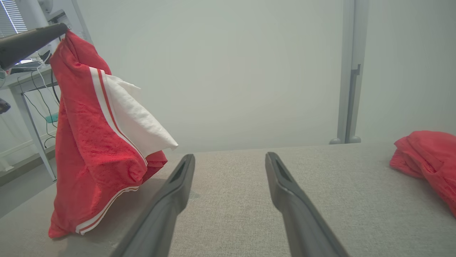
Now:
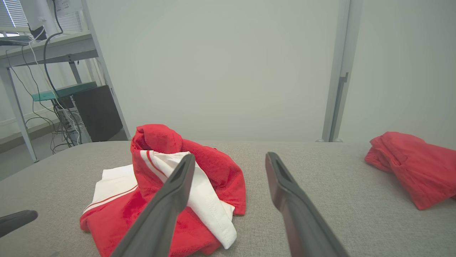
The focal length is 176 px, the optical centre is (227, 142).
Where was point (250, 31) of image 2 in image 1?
[249, 32]
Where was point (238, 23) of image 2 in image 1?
[236, 26]
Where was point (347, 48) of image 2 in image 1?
[356, 38]
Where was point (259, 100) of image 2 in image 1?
[265, 103]
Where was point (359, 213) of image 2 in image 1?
[390, 236]
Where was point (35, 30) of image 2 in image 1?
[43, 55]
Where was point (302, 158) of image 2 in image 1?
[317, 167]
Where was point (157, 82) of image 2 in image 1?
[160, 94]
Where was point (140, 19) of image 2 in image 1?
[137, 34]
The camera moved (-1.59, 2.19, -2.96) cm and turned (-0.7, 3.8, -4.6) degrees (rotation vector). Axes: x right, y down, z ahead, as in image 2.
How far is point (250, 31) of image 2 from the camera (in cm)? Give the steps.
Match in image 1: (249, 32)
Lens distortion: small
Without the rotation = (249, 32) rotated by (0.7, -3.8, 4.6) degrees = (246, 32)
Disparity in x = 246 - 250 = -4 px, too small to triangulate
Estimated depth: about 62.2 cm
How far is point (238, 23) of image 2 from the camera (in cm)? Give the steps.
Match in image 1: (236, 26)
Lens distortion: small
Without the rotation = (236, 26) rotated by (0.7, -3.8, 4.6) degrees = (234, 24)
Disparity in x = 234 - 238 = -4 px, too small to triangulate
Estimated depth: about 61.8 cm
